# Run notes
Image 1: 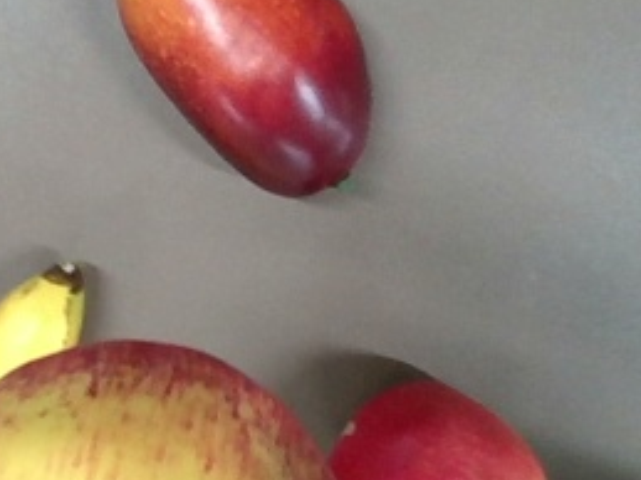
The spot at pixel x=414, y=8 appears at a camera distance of 37.3 centimeters.
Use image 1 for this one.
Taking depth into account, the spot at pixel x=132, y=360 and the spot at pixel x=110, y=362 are 0.3 centimeters apart.
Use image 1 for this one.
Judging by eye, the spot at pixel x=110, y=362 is 13.2 centimeters from the camera.
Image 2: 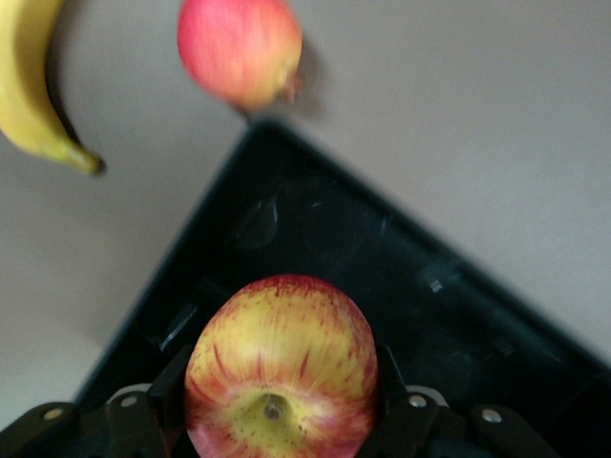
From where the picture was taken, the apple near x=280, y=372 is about 11.6 centimeters away.
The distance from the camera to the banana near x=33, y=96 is 28.1 centimeters.
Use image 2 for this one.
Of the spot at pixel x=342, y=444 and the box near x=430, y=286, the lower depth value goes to the spot at pixel x=342, y=444.
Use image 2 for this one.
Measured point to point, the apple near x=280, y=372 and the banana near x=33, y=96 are 29.9 centimeters apart.
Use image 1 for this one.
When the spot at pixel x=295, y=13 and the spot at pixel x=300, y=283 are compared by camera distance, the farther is the spot at pixel x=300, y=283.
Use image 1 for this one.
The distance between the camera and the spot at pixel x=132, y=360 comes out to 13.3 centimeters.
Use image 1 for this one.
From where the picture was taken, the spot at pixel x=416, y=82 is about 37.9 centimeters away.
